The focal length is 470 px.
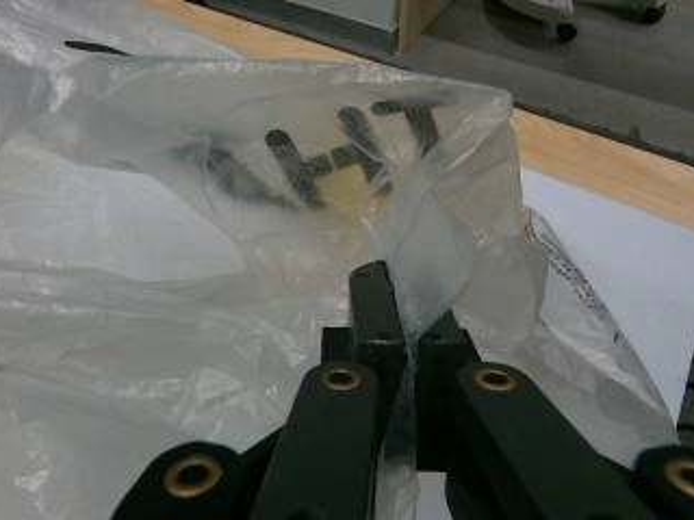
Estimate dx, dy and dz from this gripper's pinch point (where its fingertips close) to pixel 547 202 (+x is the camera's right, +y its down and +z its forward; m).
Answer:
(0.144, -0.052, 0.244)

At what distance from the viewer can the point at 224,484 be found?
0.055 m

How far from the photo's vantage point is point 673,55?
1486 millimetres

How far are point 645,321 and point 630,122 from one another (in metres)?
1.242

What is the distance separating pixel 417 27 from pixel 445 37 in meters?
0.102

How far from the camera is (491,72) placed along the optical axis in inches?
57.40

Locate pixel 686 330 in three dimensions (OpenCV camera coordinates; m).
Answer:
(0.212, 0.044, 0.294)

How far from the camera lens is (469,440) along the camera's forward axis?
64 millimetres

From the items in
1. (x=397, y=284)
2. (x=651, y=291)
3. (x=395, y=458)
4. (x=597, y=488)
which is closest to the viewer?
(x=597, y=488)

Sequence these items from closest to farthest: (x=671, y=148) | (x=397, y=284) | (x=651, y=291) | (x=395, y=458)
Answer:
1. (x=395, y=458)
2. (x=397, y=284)
3. (x=651, y=291)
4. (x=671, y=148)

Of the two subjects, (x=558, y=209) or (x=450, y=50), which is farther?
(x=450, y=50)

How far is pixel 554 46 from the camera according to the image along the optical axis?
1536 mm

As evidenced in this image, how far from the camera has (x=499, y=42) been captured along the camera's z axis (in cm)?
155.6

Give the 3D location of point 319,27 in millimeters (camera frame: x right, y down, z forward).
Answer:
(-93, -794, 1597)

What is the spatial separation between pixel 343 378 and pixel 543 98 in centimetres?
151.0

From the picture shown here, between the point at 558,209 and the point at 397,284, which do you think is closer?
the point at 397,284

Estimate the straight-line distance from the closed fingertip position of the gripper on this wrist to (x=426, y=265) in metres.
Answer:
0.014

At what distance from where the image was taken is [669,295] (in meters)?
0.307

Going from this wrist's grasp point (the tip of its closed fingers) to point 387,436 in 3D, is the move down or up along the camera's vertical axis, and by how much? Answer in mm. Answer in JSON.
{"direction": "down", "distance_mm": 21}

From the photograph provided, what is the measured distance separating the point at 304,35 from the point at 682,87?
119.0 cm

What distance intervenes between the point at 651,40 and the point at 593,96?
15.88 inches

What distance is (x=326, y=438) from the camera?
5.8 centimetres

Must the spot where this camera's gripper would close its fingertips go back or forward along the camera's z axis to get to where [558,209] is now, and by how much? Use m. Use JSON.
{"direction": "forward", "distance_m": 0.240}

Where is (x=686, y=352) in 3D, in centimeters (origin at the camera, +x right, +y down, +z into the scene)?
(20.7, 5.6, 28.7)

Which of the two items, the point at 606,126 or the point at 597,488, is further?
the point at 606,126

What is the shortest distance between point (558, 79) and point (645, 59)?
30.7cm

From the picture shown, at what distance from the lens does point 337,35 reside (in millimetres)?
1582
